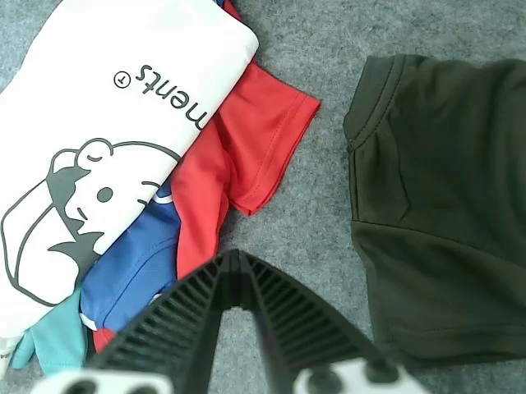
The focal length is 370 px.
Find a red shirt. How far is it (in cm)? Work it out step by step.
Location: (234, 164)
Edges: (177, 246), (291, 87)
Apparent span = √((291 - 177)² + (246 - 87)²) = 196 px
Physical span ≈ 14.3 cm
Depth = focal length × physical span / apparent span = 370 × 14.3 / 196 = 27.0 cm
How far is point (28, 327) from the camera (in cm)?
26.5
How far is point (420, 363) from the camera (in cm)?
25.6
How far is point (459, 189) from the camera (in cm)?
24.9
